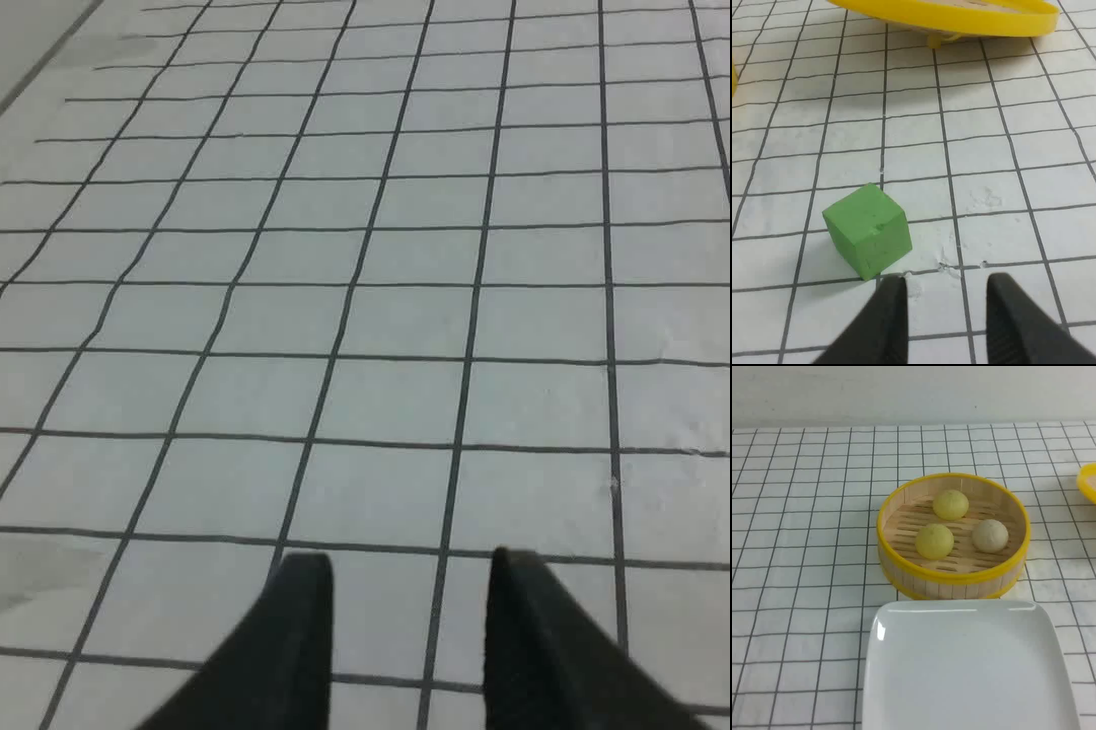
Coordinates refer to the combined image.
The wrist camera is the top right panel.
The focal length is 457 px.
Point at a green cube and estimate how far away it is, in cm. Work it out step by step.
Location: (868, 230)
Edge pixels: (845, 196), (894, 262)
Size in pixels = √((894 − 845)² + (262 − 196)²) = 82 px
Real size ≈ 4.7 cm
Depth = focal length × real size / size in pixels = 457 × 4.7 / 82 = 26.2 cm
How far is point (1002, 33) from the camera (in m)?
0.356
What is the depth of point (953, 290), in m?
0.250
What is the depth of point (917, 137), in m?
0.354
